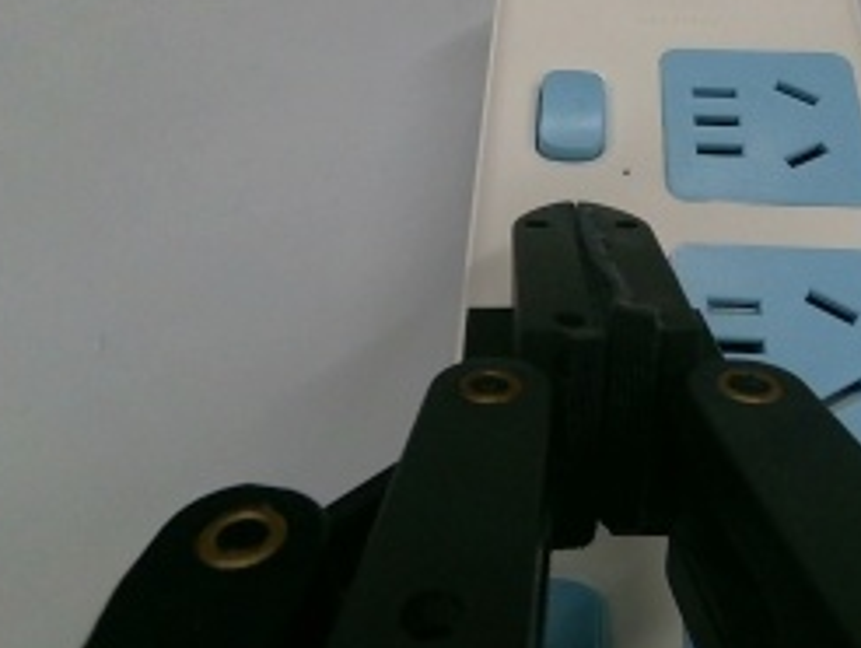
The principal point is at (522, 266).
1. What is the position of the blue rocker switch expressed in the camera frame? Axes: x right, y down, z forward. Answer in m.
[0.008, -0.026, 0.130]
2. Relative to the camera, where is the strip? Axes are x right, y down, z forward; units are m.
[0.033, -0.050, 0.146]
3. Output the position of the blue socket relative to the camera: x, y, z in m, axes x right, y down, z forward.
[0.042, -0.024, 0.130]
